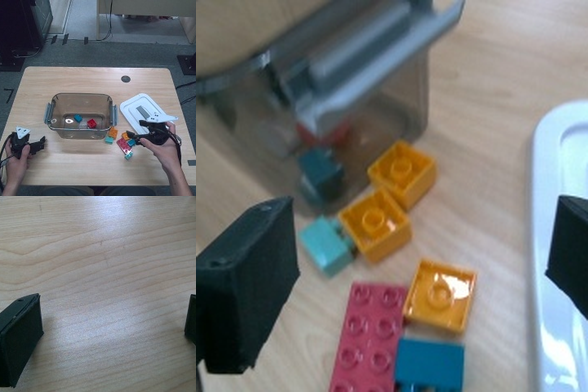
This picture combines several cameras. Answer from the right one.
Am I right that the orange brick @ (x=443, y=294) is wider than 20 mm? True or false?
True
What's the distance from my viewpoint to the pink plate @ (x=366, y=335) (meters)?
0.18
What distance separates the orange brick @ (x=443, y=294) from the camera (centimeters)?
19
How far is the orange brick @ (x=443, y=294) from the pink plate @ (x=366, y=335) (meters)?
0.04
